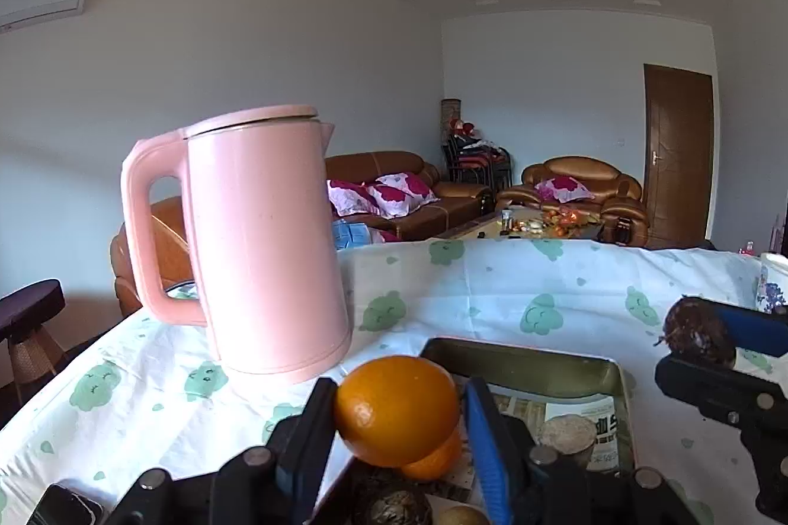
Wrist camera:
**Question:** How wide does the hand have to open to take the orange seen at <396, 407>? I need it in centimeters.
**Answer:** Around 3.8 centimeters

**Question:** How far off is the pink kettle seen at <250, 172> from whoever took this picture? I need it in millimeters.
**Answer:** Around 236 millimeters

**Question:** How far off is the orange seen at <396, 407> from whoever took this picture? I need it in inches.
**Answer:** Around 3.9 inches

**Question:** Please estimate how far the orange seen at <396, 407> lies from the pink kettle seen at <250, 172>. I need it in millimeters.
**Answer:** Around 212 millimeters

